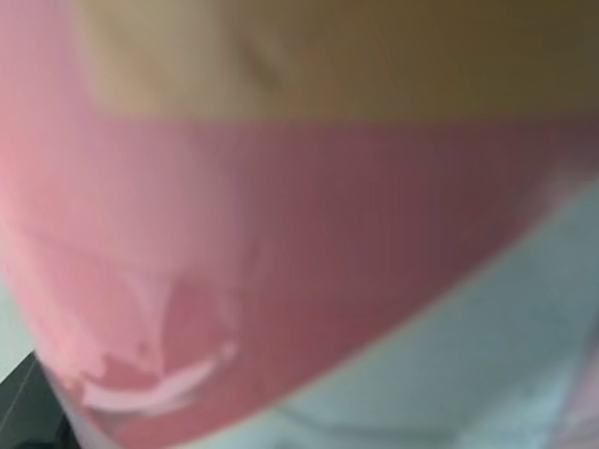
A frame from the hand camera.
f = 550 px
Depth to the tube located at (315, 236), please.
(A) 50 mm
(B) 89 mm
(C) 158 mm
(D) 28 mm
(A) 50 mm
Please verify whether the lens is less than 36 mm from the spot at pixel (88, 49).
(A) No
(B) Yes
(A) No
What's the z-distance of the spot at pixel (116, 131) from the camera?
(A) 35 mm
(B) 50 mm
(B) 50 mm
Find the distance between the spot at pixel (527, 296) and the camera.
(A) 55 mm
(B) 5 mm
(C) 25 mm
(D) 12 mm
(A) 55 mm
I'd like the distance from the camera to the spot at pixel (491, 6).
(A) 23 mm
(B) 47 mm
(B) 47 mm
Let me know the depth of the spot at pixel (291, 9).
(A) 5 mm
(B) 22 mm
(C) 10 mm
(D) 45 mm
(D) 45 mm
